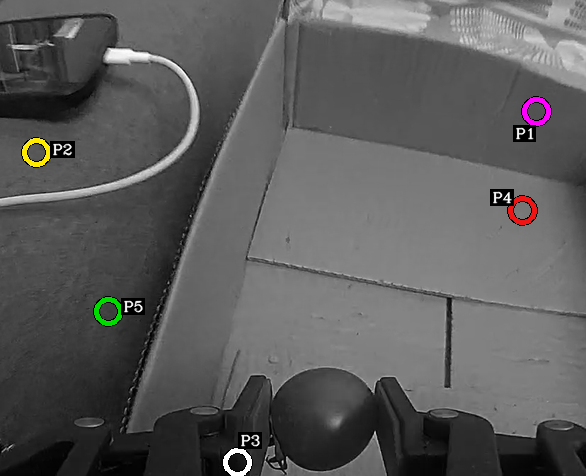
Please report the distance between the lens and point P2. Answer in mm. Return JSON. {"value_mm": 223}
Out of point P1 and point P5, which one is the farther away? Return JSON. {"value": "point P1"}
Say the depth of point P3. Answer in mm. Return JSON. {"value_mm": 95}
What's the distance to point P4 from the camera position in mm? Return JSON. {"value_mm": 378}
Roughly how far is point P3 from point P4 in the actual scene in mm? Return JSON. {"value_mm": 346}
